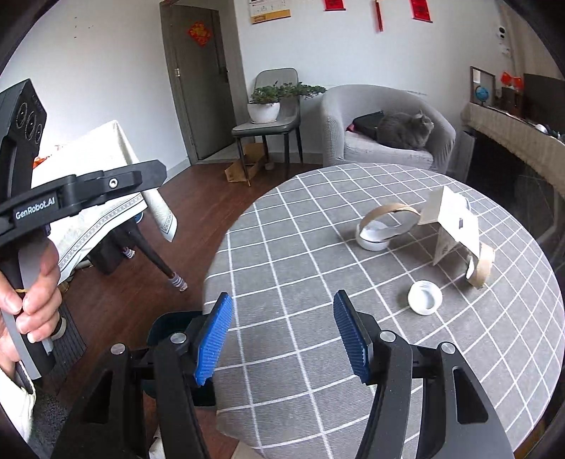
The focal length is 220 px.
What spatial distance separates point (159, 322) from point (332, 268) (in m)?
0.447

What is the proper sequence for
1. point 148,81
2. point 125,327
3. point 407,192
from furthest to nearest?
point 148,81, point 125,327, point 407,192

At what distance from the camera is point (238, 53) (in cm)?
132.1

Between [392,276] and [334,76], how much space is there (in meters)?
1.580

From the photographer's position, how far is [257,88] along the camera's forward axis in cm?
116.8

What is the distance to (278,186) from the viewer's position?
0.334 meters

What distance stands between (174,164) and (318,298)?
7.601ft

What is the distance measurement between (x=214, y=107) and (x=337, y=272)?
270.4cm

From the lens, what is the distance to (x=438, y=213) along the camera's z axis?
16.5 cm

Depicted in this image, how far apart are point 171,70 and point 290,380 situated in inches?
100.19

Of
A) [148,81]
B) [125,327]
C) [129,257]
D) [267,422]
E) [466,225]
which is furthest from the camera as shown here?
[148,81]

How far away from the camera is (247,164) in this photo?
165.1cm

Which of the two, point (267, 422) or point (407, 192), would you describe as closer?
point (267, 422)

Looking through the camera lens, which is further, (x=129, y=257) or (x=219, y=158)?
(x=219, y=158)

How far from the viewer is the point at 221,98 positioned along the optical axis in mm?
2291

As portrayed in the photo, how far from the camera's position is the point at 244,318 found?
165 millimetres

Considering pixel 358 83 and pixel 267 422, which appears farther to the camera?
pixel 358 83

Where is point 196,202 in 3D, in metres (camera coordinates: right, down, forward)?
(-0.607, -0.195, 1.460)

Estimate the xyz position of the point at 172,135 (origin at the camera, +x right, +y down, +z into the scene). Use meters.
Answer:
(-1.139, -0.985, 1.910)

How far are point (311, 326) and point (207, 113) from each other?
265.5 centimetres

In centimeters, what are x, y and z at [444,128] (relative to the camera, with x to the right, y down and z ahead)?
(77.1, -49.5, 74.7)

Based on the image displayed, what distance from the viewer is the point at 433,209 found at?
0.578 feet

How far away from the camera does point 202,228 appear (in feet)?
3.934
